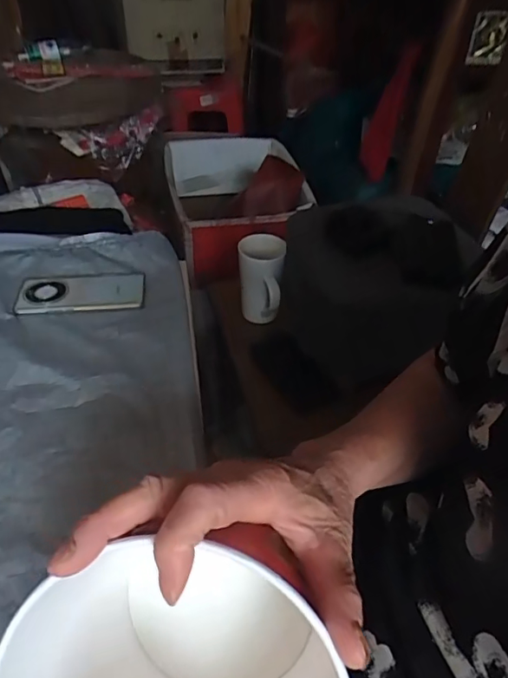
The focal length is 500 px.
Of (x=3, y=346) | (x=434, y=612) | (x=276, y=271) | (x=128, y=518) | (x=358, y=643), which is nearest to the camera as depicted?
(x=358, y=643)

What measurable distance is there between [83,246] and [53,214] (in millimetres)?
402

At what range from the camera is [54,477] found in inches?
18.25

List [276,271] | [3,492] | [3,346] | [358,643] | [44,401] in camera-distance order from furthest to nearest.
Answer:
[276,271] → [3,346] → [44,401] → [3,492] → [358,643]

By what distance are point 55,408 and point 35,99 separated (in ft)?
3.774

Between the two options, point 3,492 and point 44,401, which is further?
point 44,401

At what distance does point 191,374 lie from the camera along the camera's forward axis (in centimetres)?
55.9

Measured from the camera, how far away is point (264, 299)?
877 millimetres

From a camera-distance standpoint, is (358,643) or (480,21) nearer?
(358,643)

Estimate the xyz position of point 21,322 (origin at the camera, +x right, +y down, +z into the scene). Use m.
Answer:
(-0.288, -0.021, 0.618)

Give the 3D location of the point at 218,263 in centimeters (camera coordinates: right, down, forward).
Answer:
(-9.4, -20.4, 134.6)

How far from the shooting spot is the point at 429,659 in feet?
1.106

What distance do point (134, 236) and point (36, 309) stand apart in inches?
7.71

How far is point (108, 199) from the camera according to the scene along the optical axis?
1154 millimetres

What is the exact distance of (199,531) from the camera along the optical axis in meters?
0.215

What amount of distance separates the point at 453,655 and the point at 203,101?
91.99 inches

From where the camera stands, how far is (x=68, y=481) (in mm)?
461

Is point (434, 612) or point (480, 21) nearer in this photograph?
point (434, 612)

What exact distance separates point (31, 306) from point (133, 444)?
25.5 cm

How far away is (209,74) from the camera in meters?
2.482

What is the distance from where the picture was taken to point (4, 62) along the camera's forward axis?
1.280 metres

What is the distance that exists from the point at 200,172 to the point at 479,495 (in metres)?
1.581

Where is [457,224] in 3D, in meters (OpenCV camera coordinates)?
(0.299, -0.168, 0.735)
